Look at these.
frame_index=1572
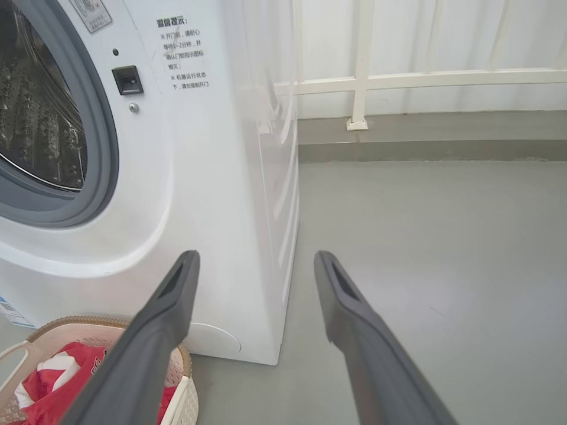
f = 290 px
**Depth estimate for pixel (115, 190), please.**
Looks like 0.321 m.

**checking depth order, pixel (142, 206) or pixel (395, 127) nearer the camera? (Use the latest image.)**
Pixel (142, 206) is in front.

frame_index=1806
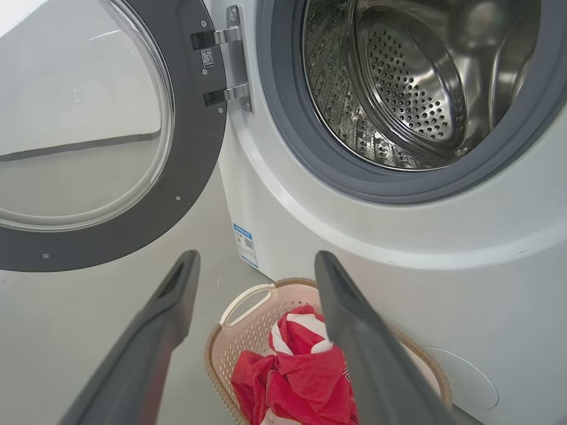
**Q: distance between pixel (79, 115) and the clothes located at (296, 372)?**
They're about 0.439 m apart.

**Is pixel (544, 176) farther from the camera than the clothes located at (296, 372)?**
No.

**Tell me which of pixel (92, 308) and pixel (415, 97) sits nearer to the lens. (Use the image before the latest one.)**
Pixel (92, 308), by the look of it.

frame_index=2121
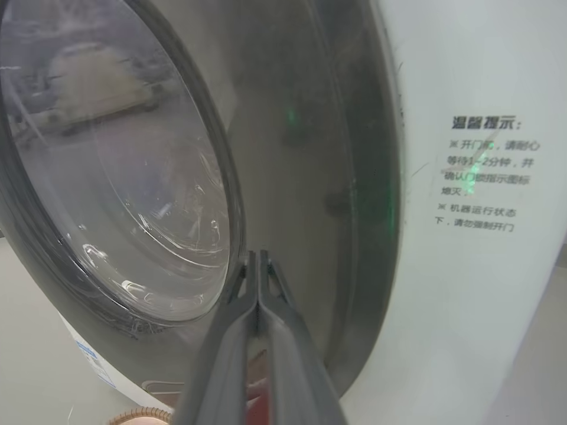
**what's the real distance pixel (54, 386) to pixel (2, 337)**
Looks like 0.303 m.

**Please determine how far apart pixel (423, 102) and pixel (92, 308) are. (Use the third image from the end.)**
Around 1.355 m, point to point.

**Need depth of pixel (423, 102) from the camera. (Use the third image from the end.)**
1.269 m, roughly.

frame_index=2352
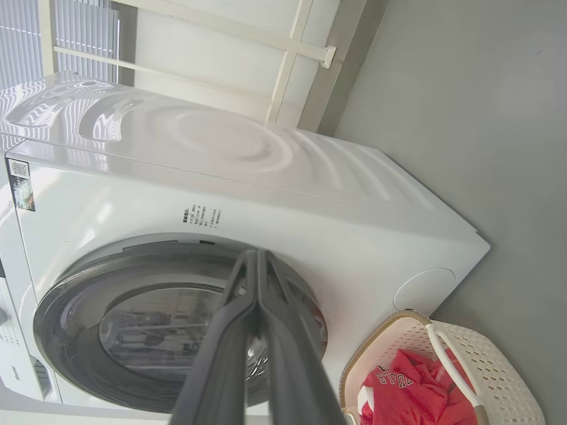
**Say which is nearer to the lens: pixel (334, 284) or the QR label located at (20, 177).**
the QR label located at (20, 177)

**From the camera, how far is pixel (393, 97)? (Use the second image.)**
The camera is 0.684 m from pixel (393, 97).

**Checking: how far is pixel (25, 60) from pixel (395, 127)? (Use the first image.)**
Straight line: 1.154 m.

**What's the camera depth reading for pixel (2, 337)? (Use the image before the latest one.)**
Approximately 0.686 m.

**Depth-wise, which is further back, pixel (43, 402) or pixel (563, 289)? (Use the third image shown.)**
Pixel (563, 289), by depth.

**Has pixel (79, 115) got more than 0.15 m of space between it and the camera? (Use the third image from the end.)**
Yes.

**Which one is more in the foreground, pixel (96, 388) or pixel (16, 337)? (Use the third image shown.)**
Pretty sure it's pixel (96, 388).

